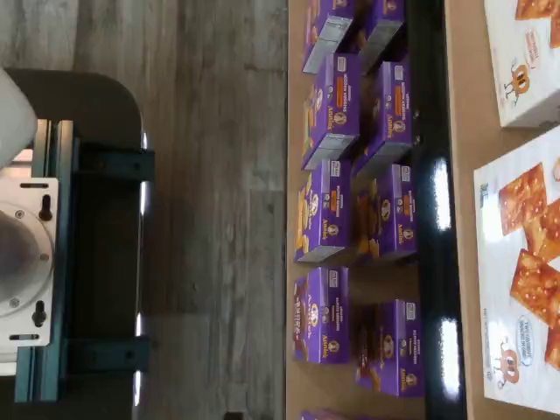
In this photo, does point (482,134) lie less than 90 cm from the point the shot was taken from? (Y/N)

Y

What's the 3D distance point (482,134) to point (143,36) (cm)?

94.5 cm

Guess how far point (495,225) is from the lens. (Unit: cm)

31.5 cm

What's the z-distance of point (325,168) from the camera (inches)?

32.5 in

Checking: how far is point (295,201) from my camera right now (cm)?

102.3 cm

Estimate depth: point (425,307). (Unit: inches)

15.1 in

